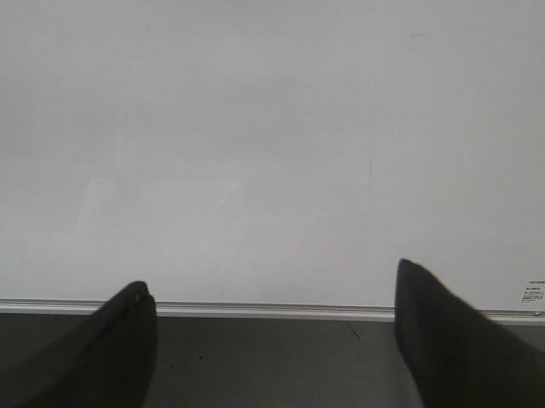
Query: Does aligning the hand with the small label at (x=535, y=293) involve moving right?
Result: Yes
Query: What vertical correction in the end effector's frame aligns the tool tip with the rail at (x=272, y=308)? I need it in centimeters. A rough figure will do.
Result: 17 centimeters down
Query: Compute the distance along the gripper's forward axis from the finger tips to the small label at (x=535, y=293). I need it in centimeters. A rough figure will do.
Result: 23 centimeters
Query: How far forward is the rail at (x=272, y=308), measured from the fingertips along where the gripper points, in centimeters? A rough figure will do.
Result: 24 centimeters
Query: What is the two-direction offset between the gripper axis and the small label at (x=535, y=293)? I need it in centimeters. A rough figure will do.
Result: 24 centimeters right; 15 centimeters down
